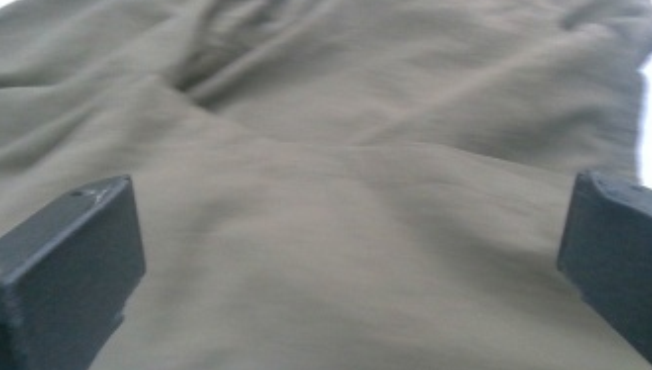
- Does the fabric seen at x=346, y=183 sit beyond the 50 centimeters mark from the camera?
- No
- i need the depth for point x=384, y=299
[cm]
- Approx. 17.5 centimeters
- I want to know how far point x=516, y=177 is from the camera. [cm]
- Approx. 20.0 centimeters
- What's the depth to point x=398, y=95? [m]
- Approx. 0.255 meters
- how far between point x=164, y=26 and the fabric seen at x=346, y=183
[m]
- Approx. 0.141 meters
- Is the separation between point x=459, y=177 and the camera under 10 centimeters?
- No
